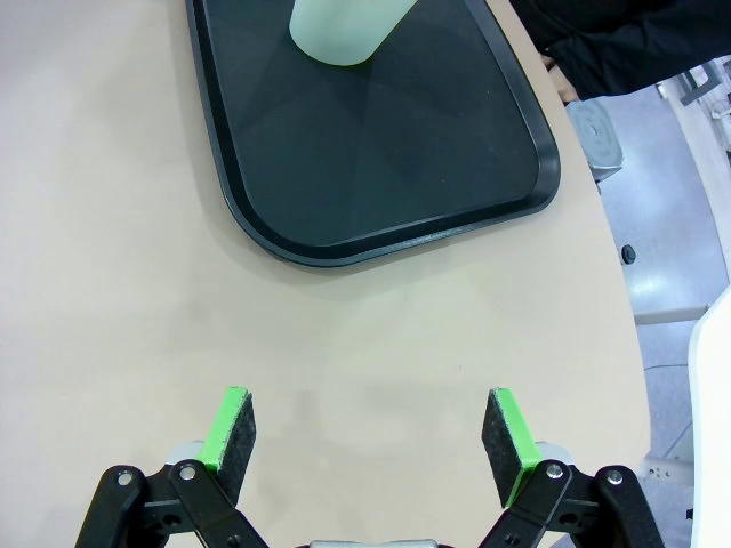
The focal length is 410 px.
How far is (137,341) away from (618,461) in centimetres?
40.1

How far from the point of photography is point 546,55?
1.656ft

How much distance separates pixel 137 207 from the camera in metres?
0.211

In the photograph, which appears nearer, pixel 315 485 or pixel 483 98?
pixel 315 485

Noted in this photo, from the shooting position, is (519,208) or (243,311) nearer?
(243,311)

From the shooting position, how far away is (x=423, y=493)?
9.69 inches

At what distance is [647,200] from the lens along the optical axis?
62.40 inches

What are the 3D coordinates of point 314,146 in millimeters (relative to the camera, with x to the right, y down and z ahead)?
(-33, -86, 247)

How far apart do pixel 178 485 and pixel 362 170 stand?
0.215 metres

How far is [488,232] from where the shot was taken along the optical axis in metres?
0.287

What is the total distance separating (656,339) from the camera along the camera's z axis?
1.461 metres

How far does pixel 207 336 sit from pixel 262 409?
0.169 ft

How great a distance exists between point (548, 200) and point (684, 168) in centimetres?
237.2

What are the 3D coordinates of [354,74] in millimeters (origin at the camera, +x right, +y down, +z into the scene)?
(-9, -147, 266)

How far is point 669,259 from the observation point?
1.607 m

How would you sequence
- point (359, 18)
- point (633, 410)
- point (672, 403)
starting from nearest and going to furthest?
point (359, 18), point (633, 410), point (672, 403)

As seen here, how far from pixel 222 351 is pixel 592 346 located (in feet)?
0.942

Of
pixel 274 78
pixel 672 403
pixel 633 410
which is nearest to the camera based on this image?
pixel 274 78

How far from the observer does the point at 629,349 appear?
0.329 m

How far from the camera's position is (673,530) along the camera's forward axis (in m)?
1.387

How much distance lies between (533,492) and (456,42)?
1.119 feet

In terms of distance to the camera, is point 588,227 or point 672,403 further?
point 672,403

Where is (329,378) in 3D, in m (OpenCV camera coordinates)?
(-0.022, 0.056, 0.237)
